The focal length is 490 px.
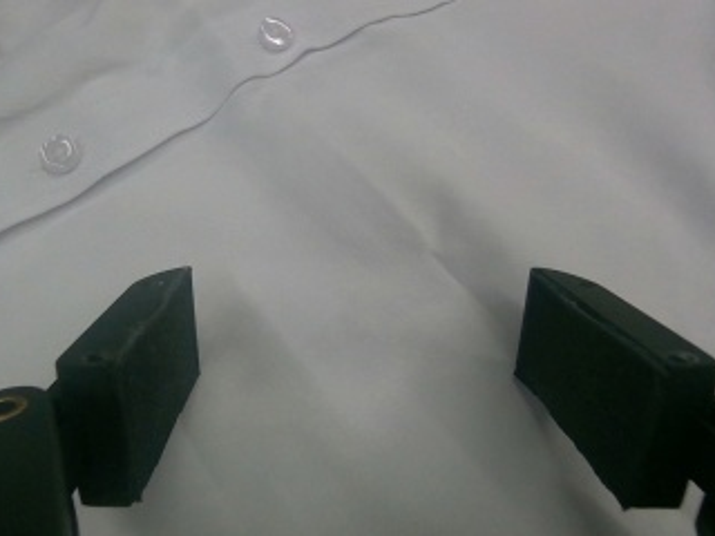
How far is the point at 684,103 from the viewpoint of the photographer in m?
0.166

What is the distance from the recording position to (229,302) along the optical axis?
0.124 meters

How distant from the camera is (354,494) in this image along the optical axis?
111mm

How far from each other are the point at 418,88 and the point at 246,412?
0.113 meters

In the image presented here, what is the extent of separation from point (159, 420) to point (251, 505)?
0.155ft

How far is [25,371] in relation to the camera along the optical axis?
0.113 metres

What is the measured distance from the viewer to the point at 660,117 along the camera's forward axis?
0.535 ft

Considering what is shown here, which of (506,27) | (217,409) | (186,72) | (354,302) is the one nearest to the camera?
(217,409)

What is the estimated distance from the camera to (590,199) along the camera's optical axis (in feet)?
0.492

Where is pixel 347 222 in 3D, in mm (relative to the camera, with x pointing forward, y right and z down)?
(137, -3, -13)

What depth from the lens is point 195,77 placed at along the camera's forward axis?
15.1 centimetres

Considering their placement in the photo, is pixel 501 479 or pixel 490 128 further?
pixel 490 128

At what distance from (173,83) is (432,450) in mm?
132

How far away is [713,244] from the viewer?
0.149m

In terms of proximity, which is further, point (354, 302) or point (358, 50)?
point (358, 50)

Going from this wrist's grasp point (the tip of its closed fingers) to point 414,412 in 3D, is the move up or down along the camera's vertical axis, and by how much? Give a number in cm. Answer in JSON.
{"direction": "down", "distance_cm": 2.9}

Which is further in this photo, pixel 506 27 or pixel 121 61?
pixel 506 27

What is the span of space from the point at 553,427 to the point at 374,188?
75 mm

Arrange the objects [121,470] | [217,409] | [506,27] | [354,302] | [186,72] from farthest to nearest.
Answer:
[506,27], [186,72], [354,302], [217,409], [121,470]

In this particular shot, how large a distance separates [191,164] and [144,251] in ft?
0.100

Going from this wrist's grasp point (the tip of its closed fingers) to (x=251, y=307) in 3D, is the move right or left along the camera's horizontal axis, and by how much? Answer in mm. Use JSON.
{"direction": "left", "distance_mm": 28}

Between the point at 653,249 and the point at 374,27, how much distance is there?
11.2cm

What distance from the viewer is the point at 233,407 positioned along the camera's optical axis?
0.105 m

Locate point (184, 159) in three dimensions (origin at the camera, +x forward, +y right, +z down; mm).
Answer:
(142, -52, -33)

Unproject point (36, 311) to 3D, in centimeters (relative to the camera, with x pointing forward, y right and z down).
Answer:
(12.0, -8.3, 1.1)

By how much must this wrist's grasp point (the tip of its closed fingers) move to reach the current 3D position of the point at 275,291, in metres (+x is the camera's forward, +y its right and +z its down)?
(0.016, -0.022, 0.000)

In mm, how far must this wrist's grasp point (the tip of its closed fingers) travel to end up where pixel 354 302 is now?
18
